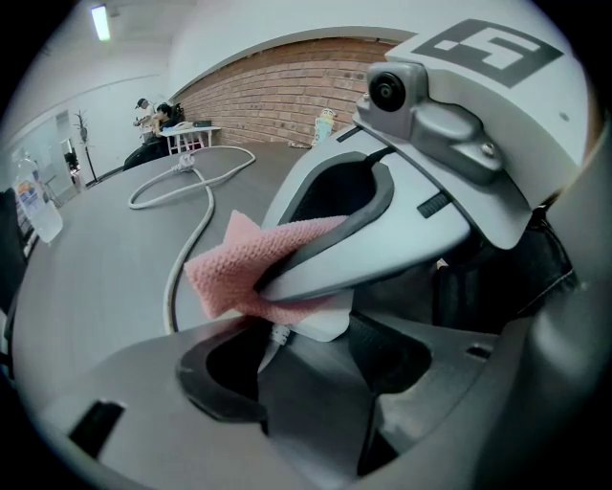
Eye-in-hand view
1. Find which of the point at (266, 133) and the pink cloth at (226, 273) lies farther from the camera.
the point at (266, 133)
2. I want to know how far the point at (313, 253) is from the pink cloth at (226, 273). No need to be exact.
5 cm
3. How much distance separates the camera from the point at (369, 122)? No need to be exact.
8 cm
